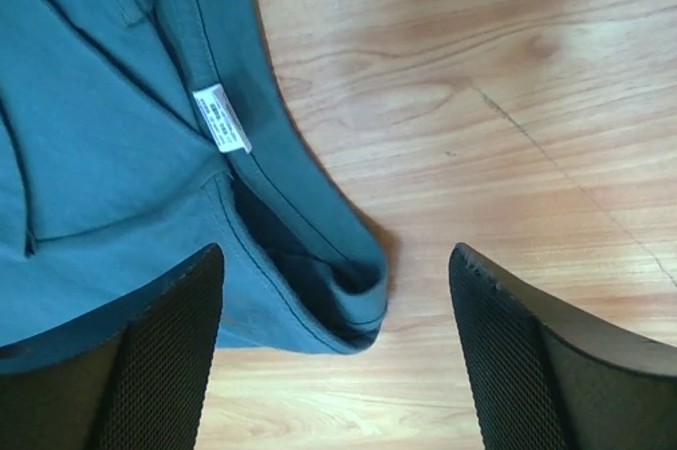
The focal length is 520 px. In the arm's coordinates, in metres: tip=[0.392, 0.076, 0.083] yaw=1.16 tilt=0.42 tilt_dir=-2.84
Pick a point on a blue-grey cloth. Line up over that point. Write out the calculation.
Blue-grey cloth: pixel (86, 0)
Going straight down, the gripper lands at: (384, 157)
Error right in the image: about -0.104 m
Error up in the image: about 0.057 m
Image right, in the arm's axes = (cos(yaw), sin(yaw)) = (cos(1.16), sin(1.16)) = (0.399, 0.917)
Image up, in the arm's axes = (-sin(yaw), cos(yaw)) = (-0.917, 0.399)
Move = error right * image right + error up * image up = -0.104 * (0.399, 0.917) + 0.057 * (-0.917, 0.399) = (-0.094, -0.073) m
Target = tip + move = (0.392, 0.076) + (-0.094, -0.073) = (0.298, 0.003) m
Length of the move = sqrt((-0.094)^2 + (-0.073)^2) = 0.119 m
Lined up already (within 0.02 m)? 0.119 >= 0.02, so no
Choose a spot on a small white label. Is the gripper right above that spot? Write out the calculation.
Small white label: pixel (229, 135)
Going straight down, the gripper lands at: (384, 157)
Error right in the image: about -0.060 m
Error up in the image: about 0.005 m
Image right, in the arm's axes = (cos(yaw), sin(yaw)) = (cos(1.16), sin(1.16)) = (0.399, 0.917)
Image up, in the arm's axes = (-sin(yaw), cos(yaw)) = (-0.917, 0.399)
Move = error right * image right + error up * image up = -0.060 * (0.399, 0.917) + 0.005 * (-0.917, 0.399) = (-0.029, -0.053) m
Target = tip + move = (0.392, 0.076) + (-0.029, -0.053) = (0.363, 0.023) m
Length of the move = sqrt((-0.029)^2 + (-0.053)^2) = 0.060 m
Lined up (within 0.02 m)? 0.060 >= 0.02, so no
